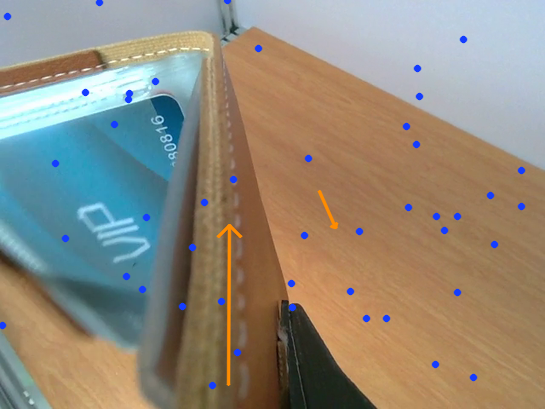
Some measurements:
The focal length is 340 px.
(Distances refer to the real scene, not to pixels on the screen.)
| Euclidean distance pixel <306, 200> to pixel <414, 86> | 29 cm |
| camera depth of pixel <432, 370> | 39 cm |
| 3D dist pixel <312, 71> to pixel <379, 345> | 51 cm |
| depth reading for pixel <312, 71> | 67 cm |
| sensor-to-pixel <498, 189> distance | 51 cm |
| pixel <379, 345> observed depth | 41 cm |
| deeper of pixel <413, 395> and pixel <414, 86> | pixel <414, 86> |
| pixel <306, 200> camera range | 52 cm |
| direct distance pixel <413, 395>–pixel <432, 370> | 4 cm |
